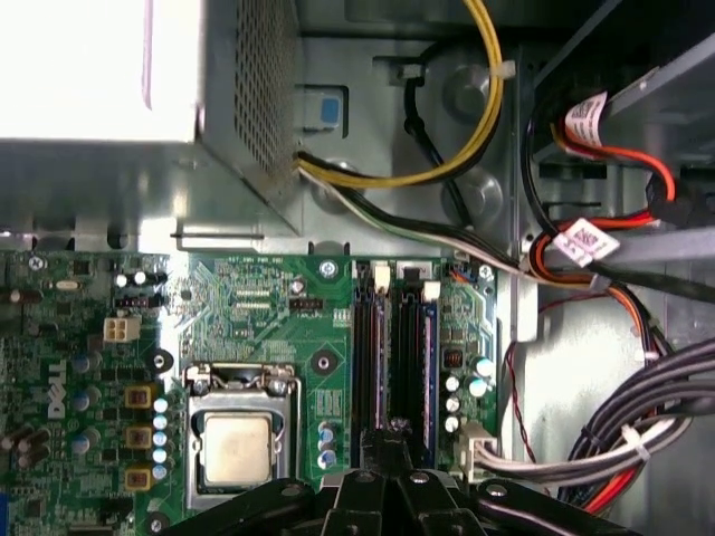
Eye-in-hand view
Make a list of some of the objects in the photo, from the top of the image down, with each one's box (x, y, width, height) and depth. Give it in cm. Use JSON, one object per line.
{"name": "yellow cable", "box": [298, 0, 206, 188], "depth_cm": 13.6}
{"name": "black cable bundle", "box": [336, 186, 182, 82], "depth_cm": 20.1}
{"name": "green motherboard", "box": [0, 252, 497, 284], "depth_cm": 19.5}
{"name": "white power connector", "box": [103, 316, 38, 27], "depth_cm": 18.9}
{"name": "black cable bundle", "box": [559, 338, 156, 167], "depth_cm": 15.0}
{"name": "silver CPU processor", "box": [184, 363, 119, 147], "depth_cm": 19.7}
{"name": "white power connector", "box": [455, 422, 43, 62], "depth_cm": 18.6}

